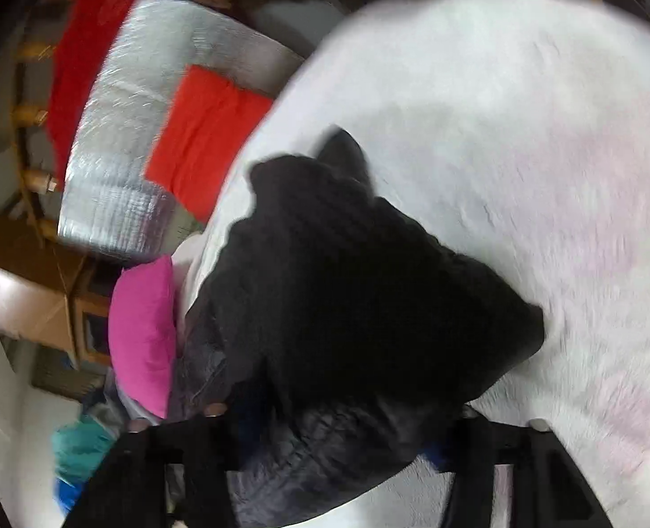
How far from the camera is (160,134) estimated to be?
692 mm

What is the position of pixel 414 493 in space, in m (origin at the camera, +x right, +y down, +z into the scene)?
(0.050, 0.128, 0.107)

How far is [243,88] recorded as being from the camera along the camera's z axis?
26.93 inches

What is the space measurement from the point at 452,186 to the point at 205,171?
683 mm

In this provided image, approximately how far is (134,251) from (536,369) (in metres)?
1.211

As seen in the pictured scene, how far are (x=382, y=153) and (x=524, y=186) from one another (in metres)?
0.129

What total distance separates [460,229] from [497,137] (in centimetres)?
6.8

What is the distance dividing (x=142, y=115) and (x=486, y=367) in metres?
1.006

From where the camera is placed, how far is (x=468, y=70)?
6.37 inches

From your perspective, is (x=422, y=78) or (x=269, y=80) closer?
(x=422, y=78)

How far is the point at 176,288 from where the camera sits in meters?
0.574

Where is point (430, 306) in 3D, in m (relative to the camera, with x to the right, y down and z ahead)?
(0.040, 0.016, 0.099)

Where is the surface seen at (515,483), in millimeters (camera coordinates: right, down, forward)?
(53, 60, 43)

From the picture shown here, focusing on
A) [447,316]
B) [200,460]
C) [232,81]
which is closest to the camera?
[200,460]

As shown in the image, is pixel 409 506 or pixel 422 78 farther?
pixel 422 78

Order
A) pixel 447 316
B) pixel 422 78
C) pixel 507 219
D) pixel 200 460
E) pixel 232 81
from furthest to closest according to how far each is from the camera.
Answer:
pixel 232 81, pixel 422 78, pixel 507 219, pixel 447 316, pixel 200 460

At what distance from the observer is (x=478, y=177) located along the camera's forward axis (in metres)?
0.142

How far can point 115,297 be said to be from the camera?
0.621 metres

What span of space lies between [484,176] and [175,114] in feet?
2.820

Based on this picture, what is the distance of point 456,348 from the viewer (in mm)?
90

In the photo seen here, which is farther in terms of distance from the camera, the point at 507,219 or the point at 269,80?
the point at 269,80

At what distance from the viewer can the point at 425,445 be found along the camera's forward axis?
71 millimetres

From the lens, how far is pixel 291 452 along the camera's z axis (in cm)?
8.2
